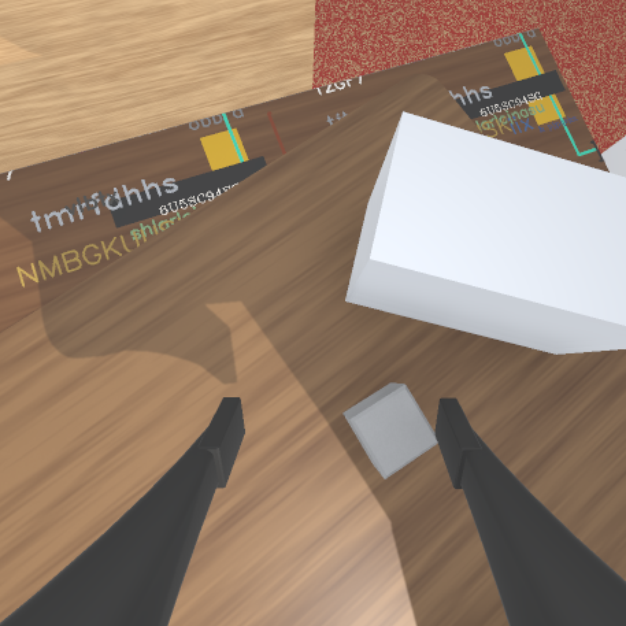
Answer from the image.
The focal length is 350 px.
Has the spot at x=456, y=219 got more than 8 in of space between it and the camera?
No.
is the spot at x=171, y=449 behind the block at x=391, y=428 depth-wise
Yes.
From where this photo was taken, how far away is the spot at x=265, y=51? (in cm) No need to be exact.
56 cm.
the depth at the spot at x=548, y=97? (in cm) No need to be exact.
18 cm.
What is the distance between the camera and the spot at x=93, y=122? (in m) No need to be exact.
0.58 m.
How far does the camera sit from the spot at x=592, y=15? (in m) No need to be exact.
1.34 m.
